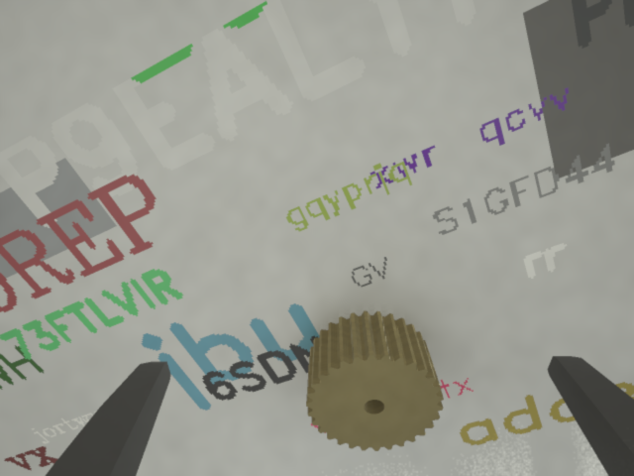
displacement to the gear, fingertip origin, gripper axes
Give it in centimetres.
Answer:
To get to the gear: 0.2 cm to the right, 0.2 cm down and 0.1 cm back.
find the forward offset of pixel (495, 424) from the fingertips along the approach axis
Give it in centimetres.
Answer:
1.2 cm forward.
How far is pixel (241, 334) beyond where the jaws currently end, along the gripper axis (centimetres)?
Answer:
1.7 cm from the fingertips.
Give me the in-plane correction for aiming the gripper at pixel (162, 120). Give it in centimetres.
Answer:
I'd say 4.5 cm to the left and 5.5 cm up.
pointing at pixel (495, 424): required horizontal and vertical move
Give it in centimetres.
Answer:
4.9 cm to the right and 4.2 cm down to line up with pixel (495, 424).
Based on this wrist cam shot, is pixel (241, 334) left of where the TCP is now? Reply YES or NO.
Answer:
YES
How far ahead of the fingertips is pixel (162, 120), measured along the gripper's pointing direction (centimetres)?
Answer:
2.2 cm from the fingertips.
